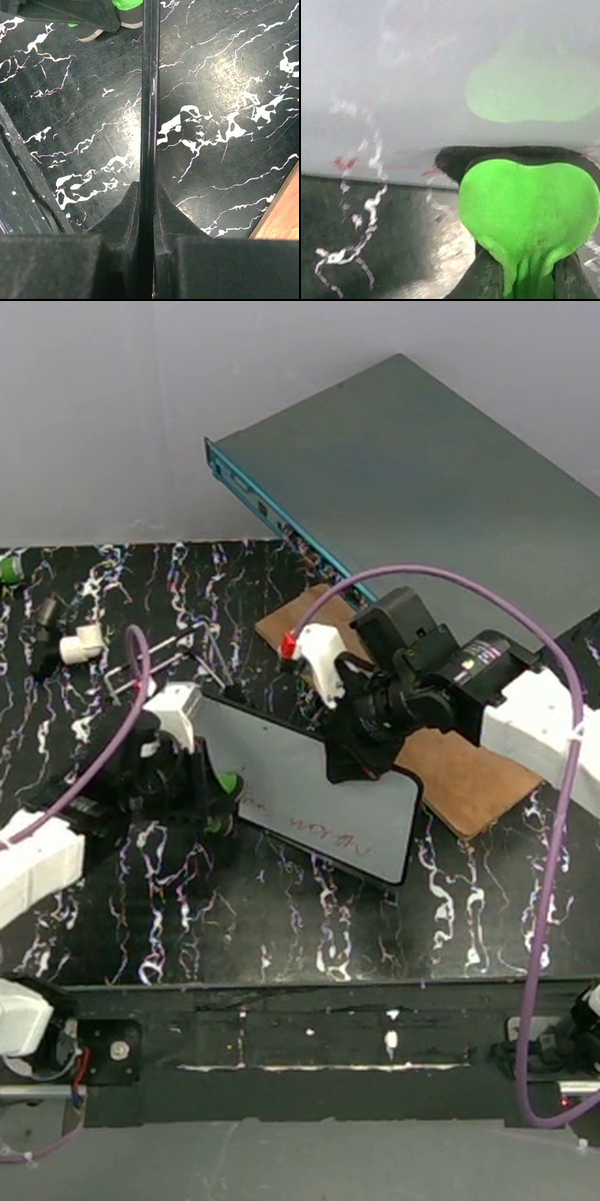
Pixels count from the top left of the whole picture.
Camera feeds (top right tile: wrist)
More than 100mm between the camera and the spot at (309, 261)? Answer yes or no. Yes
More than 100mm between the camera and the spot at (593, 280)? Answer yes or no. Yes
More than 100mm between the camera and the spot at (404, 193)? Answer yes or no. Yes
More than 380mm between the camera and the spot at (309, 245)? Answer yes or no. No
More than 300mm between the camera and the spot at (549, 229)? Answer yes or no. No
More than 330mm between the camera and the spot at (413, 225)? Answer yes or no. No
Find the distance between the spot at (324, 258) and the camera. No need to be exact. 205mm
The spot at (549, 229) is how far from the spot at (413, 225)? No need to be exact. 103mm
